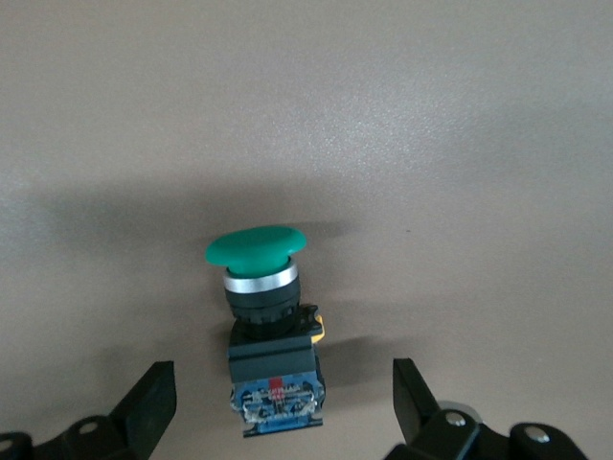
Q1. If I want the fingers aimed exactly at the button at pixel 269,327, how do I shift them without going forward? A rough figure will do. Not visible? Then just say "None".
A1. Move 0 inches to the left and 1 inch up to align with the button at pixel 269,327.

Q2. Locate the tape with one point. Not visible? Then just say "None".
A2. None

